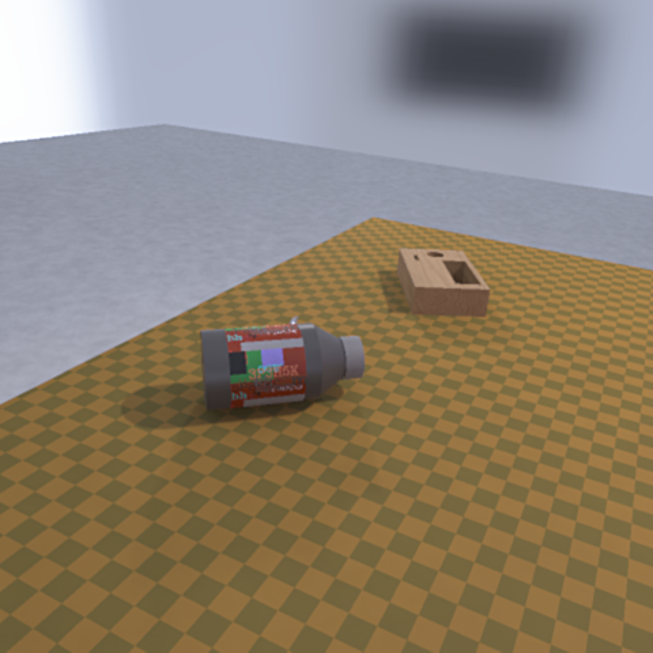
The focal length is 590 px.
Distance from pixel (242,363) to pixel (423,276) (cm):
25.0 cm
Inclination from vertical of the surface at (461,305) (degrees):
0°
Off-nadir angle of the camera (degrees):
64°
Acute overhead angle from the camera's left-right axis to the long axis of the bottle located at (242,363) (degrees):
14°
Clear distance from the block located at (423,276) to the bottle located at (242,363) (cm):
13.6 cm
